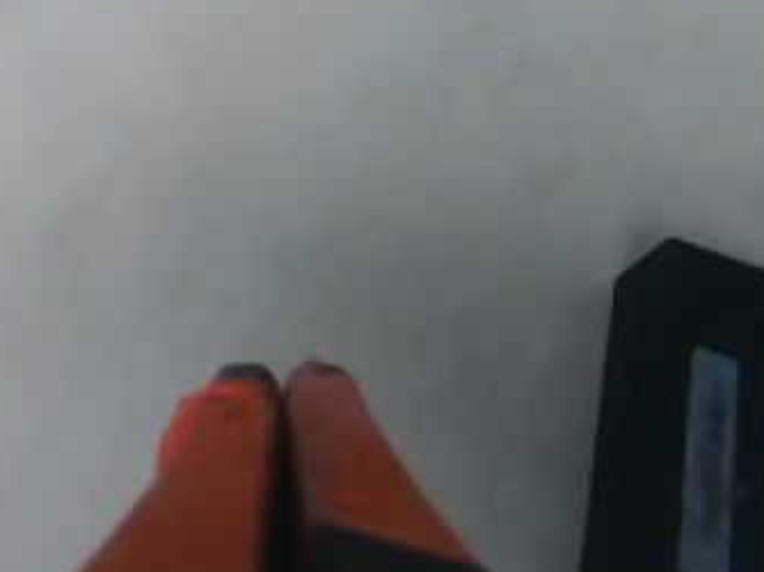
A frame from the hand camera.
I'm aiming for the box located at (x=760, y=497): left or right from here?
My answer: right.
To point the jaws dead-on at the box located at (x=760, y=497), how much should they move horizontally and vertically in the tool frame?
It's 7.9 cm right and 5.0 cm down.
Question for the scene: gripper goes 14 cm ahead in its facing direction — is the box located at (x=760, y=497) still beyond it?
no
